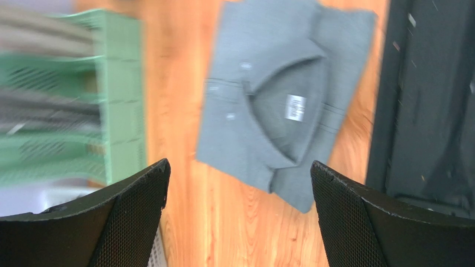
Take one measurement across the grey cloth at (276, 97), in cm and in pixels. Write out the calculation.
True size ≈ 22.3 cm
Edges: (206, 82), (344, 113)
Size in the image = √((344 − 206)² + (113 − 82)²) = 141 px
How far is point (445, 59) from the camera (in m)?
0.251
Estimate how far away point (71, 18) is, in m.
0.449
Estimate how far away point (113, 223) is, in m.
0.083
